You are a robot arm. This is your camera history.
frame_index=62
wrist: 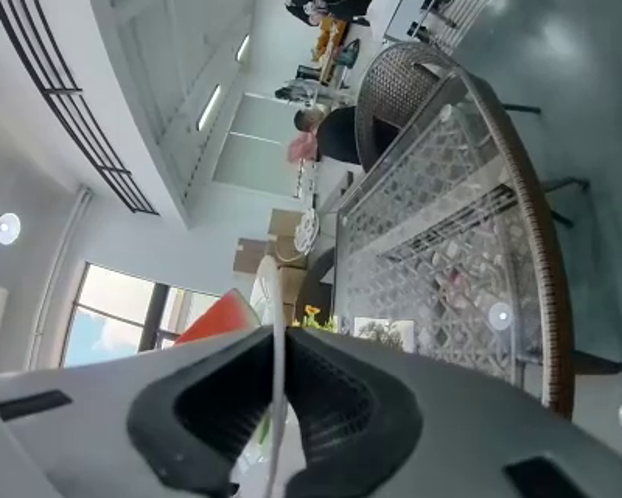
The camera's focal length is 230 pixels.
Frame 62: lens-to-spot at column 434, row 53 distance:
42 cm
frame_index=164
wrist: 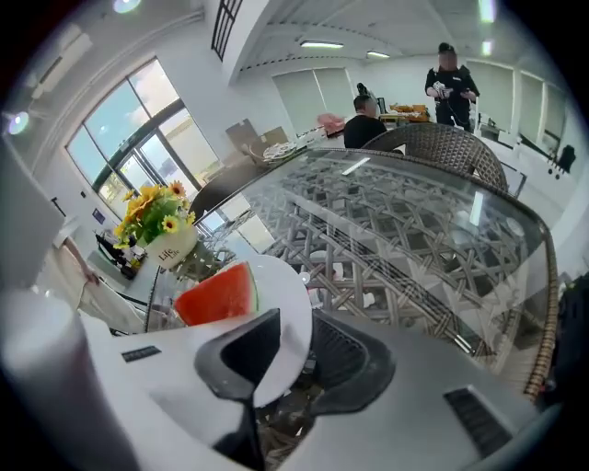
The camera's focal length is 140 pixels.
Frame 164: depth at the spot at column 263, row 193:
33 cm
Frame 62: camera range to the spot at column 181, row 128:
282 cm
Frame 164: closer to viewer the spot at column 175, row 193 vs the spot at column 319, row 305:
The spot at column 319, row 305
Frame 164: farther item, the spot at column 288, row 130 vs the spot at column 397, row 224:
The spot at column 288, row 130
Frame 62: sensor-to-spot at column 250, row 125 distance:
505 cm
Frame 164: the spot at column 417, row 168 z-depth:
18 cm
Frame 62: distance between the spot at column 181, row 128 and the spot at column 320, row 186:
279 cm
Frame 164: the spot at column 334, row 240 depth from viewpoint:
16 cm
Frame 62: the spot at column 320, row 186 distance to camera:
459 cm
